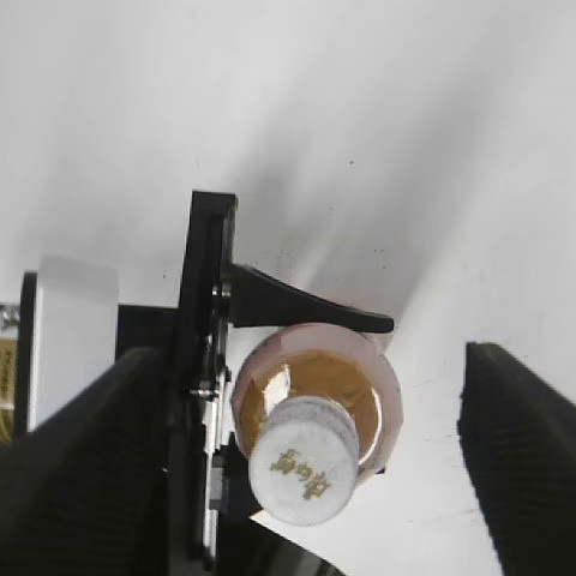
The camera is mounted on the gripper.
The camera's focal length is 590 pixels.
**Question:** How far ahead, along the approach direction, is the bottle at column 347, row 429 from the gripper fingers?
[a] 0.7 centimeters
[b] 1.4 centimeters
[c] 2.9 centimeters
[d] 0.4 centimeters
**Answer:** c

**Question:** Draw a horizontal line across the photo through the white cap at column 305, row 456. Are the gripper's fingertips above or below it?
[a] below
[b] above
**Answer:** b

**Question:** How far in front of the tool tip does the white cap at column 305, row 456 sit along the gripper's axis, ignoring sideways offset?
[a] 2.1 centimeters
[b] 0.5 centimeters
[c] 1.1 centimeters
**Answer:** a

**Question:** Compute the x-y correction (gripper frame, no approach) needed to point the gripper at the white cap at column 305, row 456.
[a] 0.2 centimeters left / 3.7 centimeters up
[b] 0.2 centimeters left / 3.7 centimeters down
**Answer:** b

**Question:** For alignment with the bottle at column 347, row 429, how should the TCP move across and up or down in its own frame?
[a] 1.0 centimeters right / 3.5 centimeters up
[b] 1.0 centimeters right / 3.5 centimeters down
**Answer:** b

